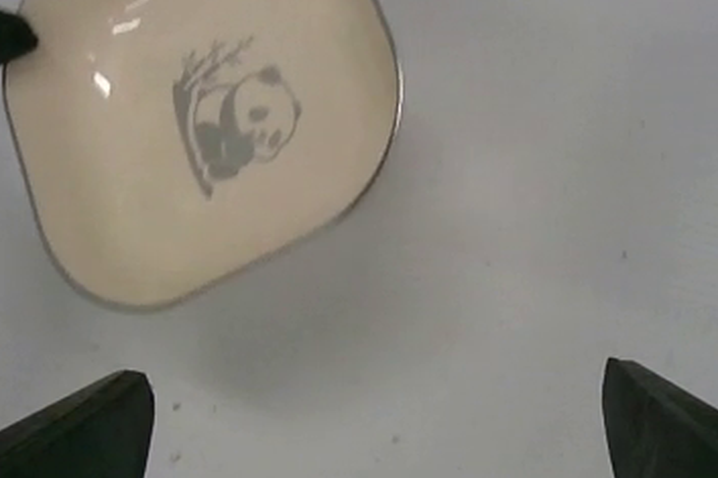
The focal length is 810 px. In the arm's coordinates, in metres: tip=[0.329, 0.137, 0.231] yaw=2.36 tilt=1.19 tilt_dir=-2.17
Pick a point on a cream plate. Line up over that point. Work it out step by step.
Cream plate: at (204, 106)
Going straight down, the gripper lands at: (600, 452)
Error right in the picture ≈ -0.112 m
Error up in the picture ≈ 0.123 m
Picture right, in the arm's axes = (cos(yaw), sin(yaw)) = (cos(2.36), sin(2.36)) = (-0.710, 0.704)
Picture up, in the arm's axes = (-sin(yaw), cos(yaw)) = (-0.704, -0.710)
Move = error right × picture right + error up × picture up = -0.112 × (-0.710, 0.704) + 0.123 × (-0.704, -0.710) = (-0.007, -0.166) m
Target = tip + move = (0.329, 0.137) + (-0.007, -0.166) = (0.322, -0.029) m
Distance to move = √((-0.007)² + (-0.166)²) = 0.166 m
Already lined up (within 0.02 m)? 0.166 ≥ 0.02, so no
